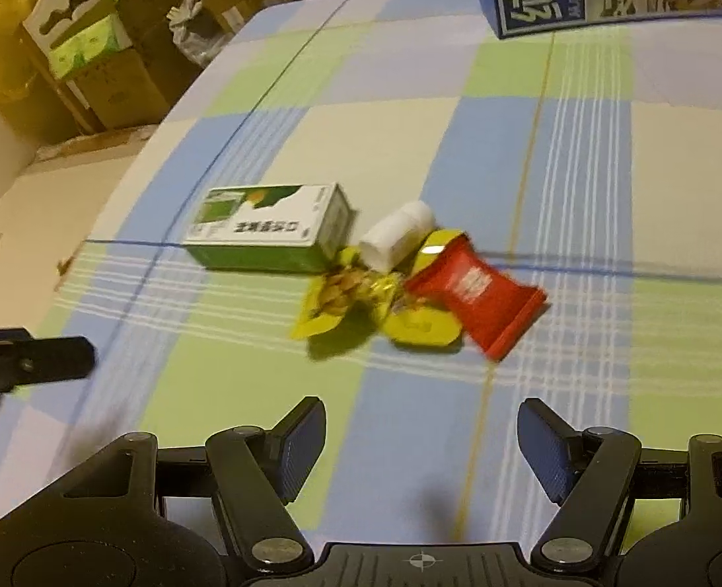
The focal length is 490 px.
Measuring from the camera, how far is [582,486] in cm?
7.0

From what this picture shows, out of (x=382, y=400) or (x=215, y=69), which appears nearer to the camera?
(x=382, y=400)

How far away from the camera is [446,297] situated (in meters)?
0.270

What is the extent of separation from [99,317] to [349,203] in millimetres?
235

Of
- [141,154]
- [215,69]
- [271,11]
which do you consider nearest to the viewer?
[141,154]

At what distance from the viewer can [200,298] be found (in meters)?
0.357

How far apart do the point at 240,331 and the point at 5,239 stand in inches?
51.65

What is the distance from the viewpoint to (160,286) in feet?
1.245

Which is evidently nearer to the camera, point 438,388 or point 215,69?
point 438,388

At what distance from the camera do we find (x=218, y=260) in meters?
0.357

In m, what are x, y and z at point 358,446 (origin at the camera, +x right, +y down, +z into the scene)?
(-0.003, 0.081, 0.256)

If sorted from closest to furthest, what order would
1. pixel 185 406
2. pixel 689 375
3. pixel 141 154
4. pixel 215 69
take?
pixel 689 375 → pixel 185 406 → pixel 141 154 → pixel 215 69

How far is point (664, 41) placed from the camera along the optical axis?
0.371 meters

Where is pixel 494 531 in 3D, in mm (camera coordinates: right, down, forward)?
(60, 112, 208)

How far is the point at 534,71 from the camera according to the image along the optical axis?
1.285 feet

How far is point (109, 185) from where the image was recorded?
1.091m

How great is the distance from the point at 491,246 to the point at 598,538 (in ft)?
0.845

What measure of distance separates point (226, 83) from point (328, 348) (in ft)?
1.329

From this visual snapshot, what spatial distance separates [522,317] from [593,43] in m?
0.316

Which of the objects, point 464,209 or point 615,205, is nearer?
point 615,205

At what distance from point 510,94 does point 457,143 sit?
7.5 centimetres

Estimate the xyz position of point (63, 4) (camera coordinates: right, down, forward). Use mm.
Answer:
(-940, -860, 1123)

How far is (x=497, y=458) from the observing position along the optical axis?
0.751 feet
